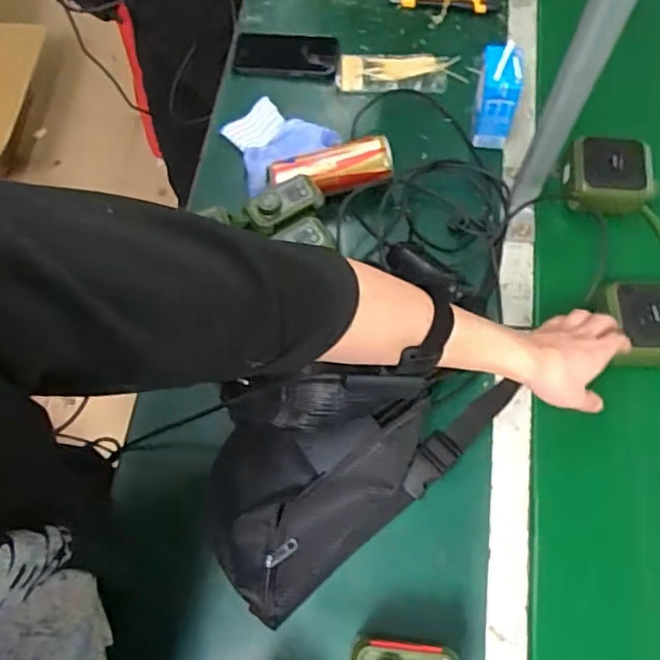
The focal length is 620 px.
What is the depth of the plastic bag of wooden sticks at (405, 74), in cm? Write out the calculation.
Edge pixels: (336, 74), (452, 74)
Actual size: about 16.3 cm
Size in pixels = 452 - 336 = 116 px
Depth = focal length * actual size / size in pixels = 620 * 16.3 / 116 = 87.1 cm
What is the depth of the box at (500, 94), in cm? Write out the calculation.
Edge pixels: (509, 40), (489, 148)
Actual size: about 13.7 cm
Size in pixels = sqrt((509 - 489)^2 + (148 - 40)^2) = 110 px
Depth = focal length * actual size / size in pixels = 620 * 13.7 / 110 = 77.2 cm
